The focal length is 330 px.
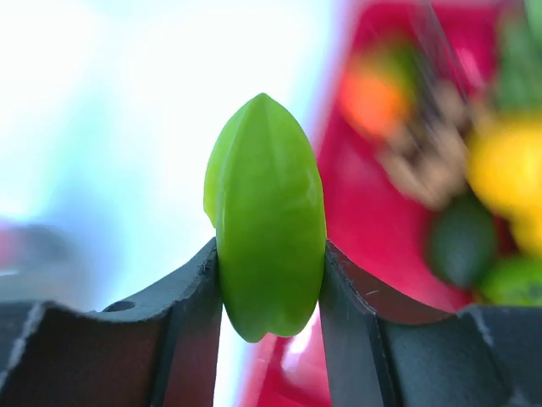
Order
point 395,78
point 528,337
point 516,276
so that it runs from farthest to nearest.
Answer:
point 395,78, point 516,276, point 528,337

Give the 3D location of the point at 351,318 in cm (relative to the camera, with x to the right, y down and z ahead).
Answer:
(1.8, 2.7, 7.8)

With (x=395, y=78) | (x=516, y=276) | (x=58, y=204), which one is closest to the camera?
(x=516, y=276)

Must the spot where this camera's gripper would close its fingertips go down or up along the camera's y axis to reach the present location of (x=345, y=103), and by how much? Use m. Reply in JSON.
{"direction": "up", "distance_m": 0.123}

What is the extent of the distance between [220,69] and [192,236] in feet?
0.763

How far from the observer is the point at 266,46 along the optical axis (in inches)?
17.60

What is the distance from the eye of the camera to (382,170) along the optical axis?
367 mm

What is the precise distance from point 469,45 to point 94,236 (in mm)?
518

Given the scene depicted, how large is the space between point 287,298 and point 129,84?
48.9 cm

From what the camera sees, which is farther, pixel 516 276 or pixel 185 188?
pixel 185 188

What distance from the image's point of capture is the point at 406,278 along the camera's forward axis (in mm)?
348

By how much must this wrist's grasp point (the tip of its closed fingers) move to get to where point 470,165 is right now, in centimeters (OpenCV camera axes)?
(18.0, -5.4, 15.0)

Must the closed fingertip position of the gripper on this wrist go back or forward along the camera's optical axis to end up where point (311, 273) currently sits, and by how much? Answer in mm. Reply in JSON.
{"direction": "back", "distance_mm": 27}

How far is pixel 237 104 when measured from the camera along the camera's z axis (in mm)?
444

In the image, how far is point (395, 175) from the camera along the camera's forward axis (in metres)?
0.340

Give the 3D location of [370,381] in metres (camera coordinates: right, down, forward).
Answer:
(0.020, 0.036, 0.067)

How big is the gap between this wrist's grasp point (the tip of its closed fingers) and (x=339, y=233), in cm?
22.9

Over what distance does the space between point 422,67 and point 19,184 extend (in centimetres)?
59.7

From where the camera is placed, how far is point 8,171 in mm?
531

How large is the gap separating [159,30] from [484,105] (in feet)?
1.469

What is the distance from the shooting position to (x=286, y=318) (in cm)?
12.7

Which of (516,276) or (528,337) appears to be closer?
(528,337)

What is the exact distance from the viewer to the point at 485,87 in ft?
1.061

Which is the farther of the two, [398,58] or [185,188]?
[185,188]

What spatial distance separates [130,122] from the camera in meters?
0.486

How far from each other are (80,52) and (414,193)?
0.555m

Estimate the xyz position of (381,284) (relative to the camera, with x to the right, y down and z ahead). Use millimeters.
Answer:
(30, 22, 93)
